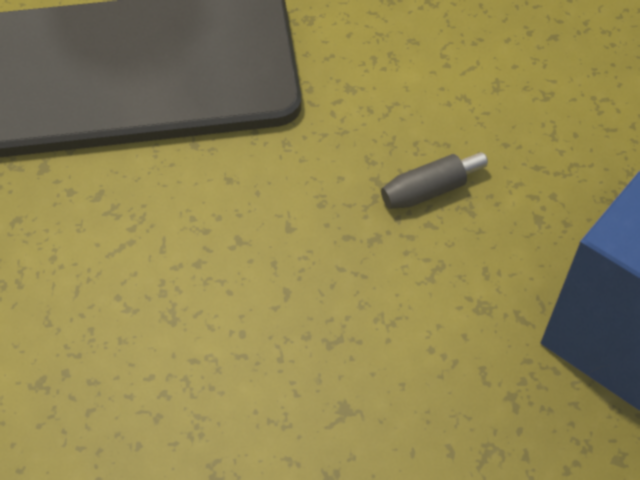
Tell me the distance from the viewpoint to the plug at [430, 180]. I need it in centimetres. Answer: About 31.3 cm.
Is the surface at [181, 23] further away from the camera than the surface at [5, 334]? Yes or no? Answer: Yes.
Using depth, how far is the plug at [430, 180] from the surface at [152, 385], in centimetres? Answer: About 11.4 cm apart.
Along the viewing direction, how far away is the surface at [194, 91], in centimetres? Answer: Estimated at 34.2 cm.
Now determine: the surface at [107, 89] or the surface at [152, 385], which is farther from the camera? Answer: The farther one is the surface at [107, 89].
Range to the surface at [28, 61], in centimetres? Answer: It's roughly 35.2 cm from the lens.
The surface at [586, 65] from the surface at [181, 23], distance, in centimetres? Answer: Somewhere around 15.9 cm.
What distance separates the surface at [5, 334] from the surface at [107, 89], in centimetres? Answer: Looks like 10.1 cm.
